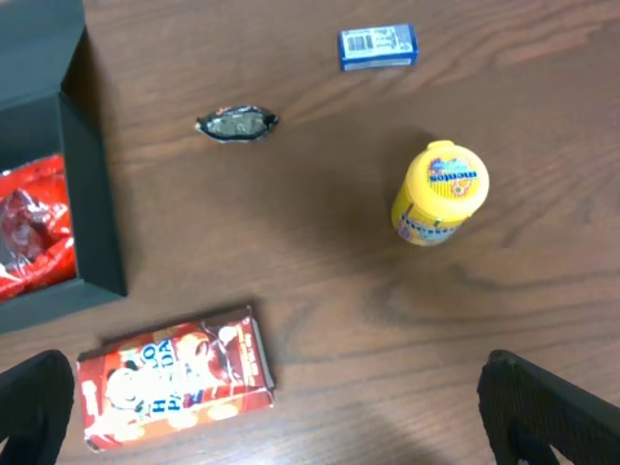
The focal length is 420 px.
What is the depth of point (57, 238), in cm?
36.1
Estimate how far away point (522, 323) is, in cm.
34.5
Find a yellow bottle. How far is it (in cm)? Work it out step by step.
Pixel: (442, 194)
Opposite edges: (409, 167), (462, 220)
Span in pixels = sqrt((462 - 409)^2 + (220 - 167)^2) = 75 px
Actual span: about 5.3 cm
Distance from the camera = focal length * actual span / span in pixels = 420 * 5.3 / 75 = 29.7 cm
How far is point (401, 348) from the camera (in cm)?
34.8
